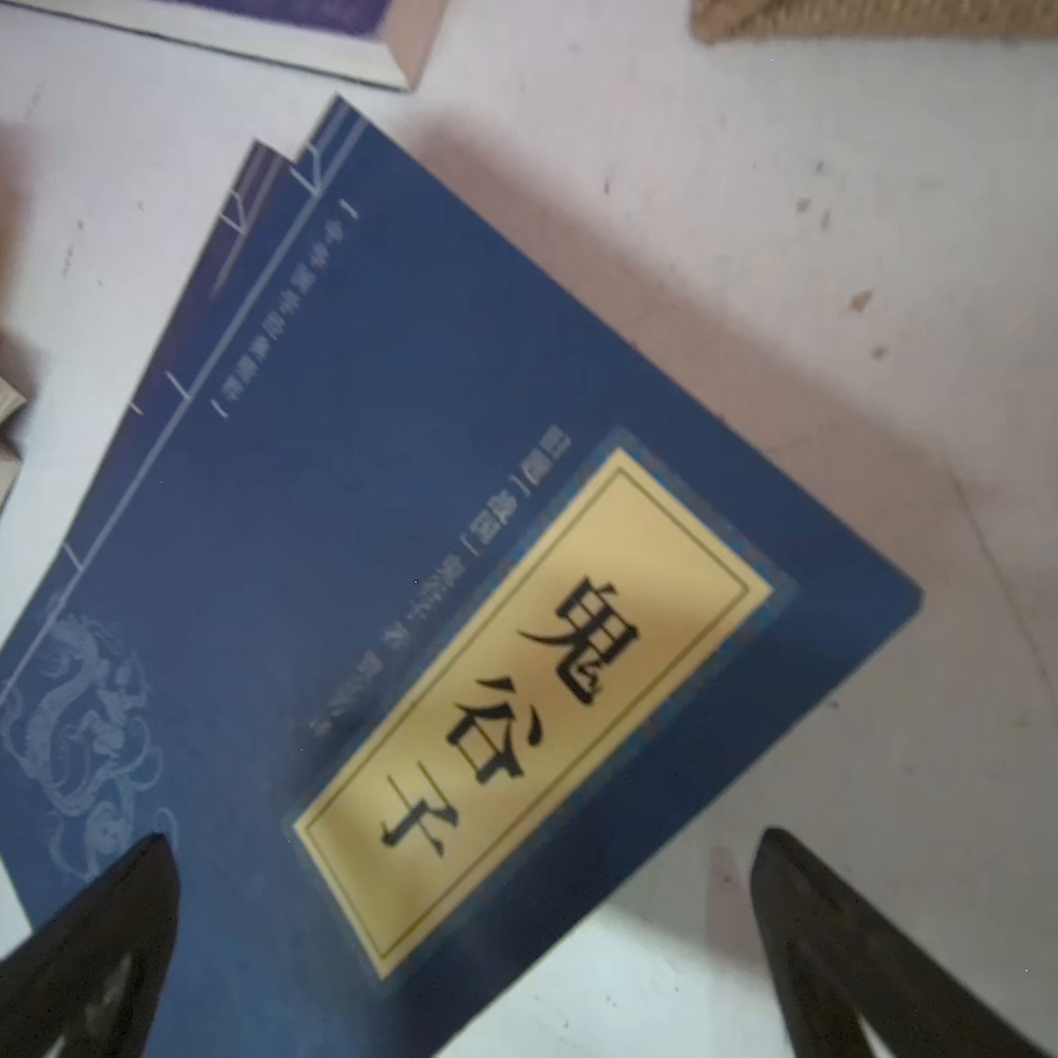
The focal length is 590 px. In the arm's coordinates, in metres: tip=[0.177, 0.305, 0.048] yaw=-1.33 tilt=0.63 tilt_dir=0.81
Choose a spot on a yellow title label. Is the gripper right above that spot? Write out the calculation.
Yellow title label: at (532, 705)
Going straight down, the gripper lands at: (497, 834)
Offset right in the picture: about 0.006 m
Offset up in the picture: about 0.022 m
Picture right, in the arm's axes = (cos(yaw), sin(yaw)) = (cos(-1.33), sin(-1.33)) = (0.238, -0.971)
Picture up, in the arm's axes = (-sin(yaw), cos(yaw)) = (0.971, 0.238)
Move = offset right * picture right + offset up * picture up = 0.006 * (0.238, -0.971) + 0.022 * (0.971, 0.238) = (0.023, -0.001) m
Target = tip + move = (0.177, 0.305) + (0.023, -0.001) = (0.200, 0.304) m
Distance to move = sqrt(0.023^2 + (-0.001)^2) = 0.023 m
Lined up (within 0.02 m)? 0.023 >= 0.02, so no
